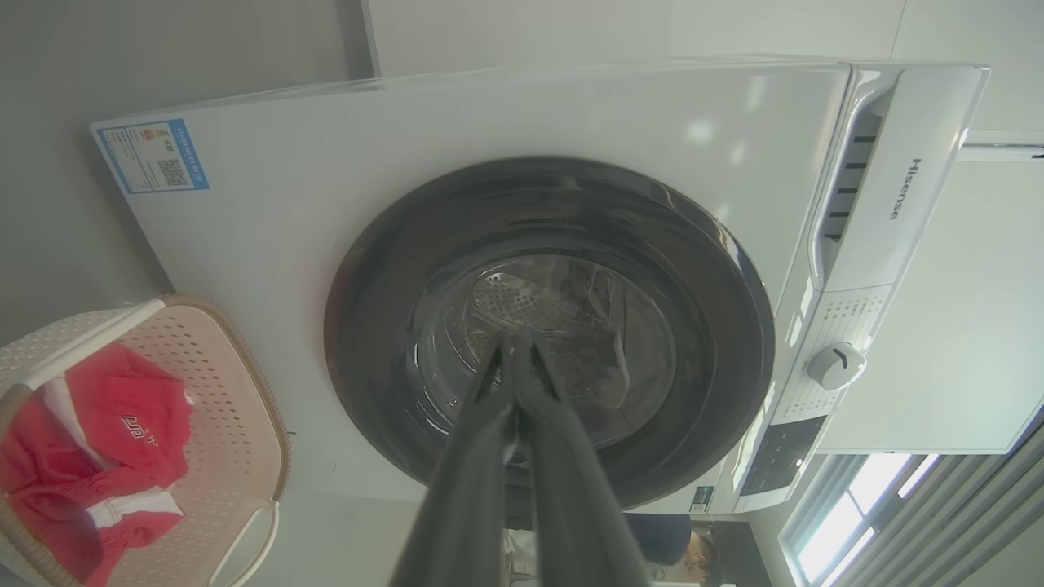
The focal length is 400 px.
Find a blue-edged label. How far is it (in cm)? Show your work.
Position in the image: (150, 149)
Edges: (148, 123), (157, 192)
Span in pixels = sqrt((157 - 148)**2 + (192 - 123)**2) = 70 px
Physical span ~ 7.0 cm
Distance from the camera = focal length * physical span / span in pixels = 400 * 7.0 / 70 = 40.0 cm
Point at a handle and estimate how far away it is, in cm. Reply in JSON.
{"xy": [270, 504], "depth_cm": 48.5}
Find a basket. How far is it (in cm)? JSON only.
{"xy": [172, 328], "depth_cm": 41.1}
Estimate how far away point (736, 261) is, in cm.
34.3
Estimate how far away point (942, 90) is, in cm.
30.8
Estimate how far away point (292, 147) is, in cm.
37.1
